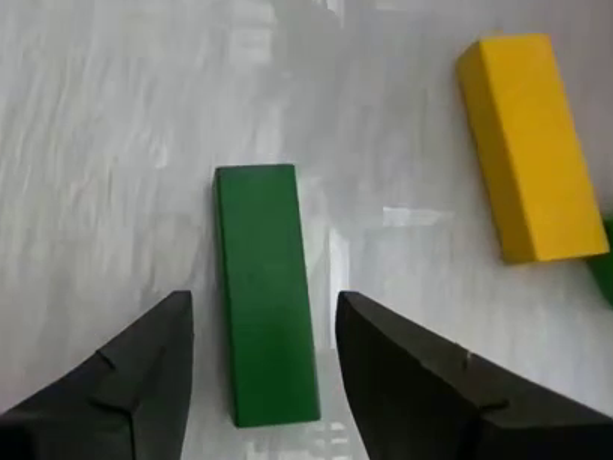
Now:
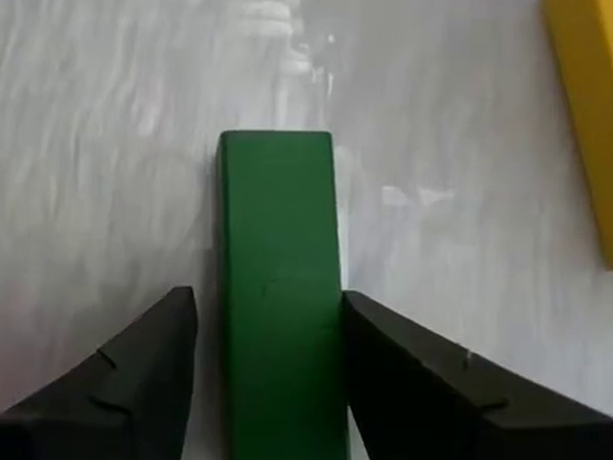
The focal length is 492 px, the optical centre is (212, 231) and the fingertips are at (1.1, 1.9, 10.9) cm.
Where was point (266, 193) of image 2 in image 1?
[247, 209]
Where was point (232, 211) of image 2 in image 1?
[226, 227]
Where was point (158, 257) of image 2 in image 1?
[170, 259]
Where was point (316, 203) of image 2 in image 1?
[282, 216]
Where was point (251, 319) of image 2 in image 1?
[244, 298]
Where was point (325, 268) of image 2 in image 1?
[290, 263]
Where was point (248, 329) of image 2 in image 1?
[242, 305]
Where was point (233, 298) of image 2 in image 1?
[230, 285]
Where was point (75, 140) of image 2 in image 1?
[109, 173]
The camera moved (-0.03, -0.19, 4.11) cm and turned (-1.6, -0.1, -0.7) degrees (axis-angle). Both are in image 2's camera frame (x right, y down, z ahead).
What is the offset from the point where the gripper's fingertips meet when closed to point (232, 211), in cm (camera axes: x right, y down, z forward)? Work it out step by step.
Match in image 1: (226, 227)
Lens distortion: small
Without the rotation = (226, 227) rotated by (1.6, 0.1, 0.7) degrees = (227, 213)
Parallax in x = 227 - 232 = -5 px, too small to triangulate
Depth by eye ≈ 10.0 cm
Right of the camera = (x - centre x) * depth / focal length = (232 - 212) * 10.0 / 492 = 0.4 cm
Down from the camera = (y - centre y) * depth / focal length = (211 - 231) * 10.0 / 492 = -0.4 cm
From the fingertips = (right, down, depth) - fingertips = (0.4, -0.4, 10.0) - (1.1, 1.9, 10.9) = (-0.7, -2.3, -0.9) cm
Is that point where the fingertips would close? no
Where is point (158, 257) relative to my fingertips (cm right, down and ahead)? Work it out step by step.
Match in image 1: (170, 259)
Lens distortion: small
Without the rotation = (170, 259) rotated by (1.6, 0.1, 0.7) degrees = (171, 245)
Parallax in x = 171 - 158 = 13 px
Pixels from centre = 171 - 212 = -41 px
Depth = (focal length * move right - pixels from centre * move ahead) / parallax = (492 * (-0.03) - (-41) * 4.11) / 13 = (-14.76 - (-168.51)) / 13 = 153.75 / 13 = 11.8 cm
Right of the camera = (x - centre x) * depth / focal length = (158 - 212) * 11.8 / 492 = -1.3 cm
Down from the camera = (y - centre y) * depth / focal length = (257 - 231) * 11.8 / 492 = 0.6 cm
From the fingertips = (right, down, depth) - fingertips = (-1.3, 0.6, 11.8) - (1.1, 1.9, 10.9) = (-2.4, -1.3, 0.9) cm
Is that point where the fingertips would close? maybe
